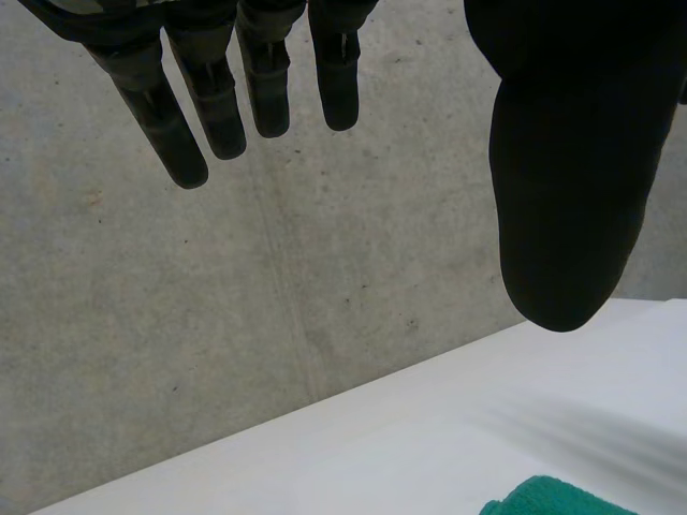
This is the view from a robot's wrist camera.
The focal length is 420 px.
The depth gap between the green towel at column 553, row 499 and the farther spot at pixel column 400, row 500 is 114 mm.
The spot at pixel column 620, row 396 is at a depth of 486 mm.
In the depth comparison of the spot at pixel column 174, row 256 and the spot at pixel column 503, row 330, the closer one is the spot at pixel column 174, row 256.
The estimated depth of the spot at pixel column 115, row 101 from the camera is 628 mm.
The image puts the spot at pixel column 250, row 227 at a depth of 694 mm.
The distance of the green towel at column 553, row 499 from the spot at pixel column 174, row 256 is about 573 mm.
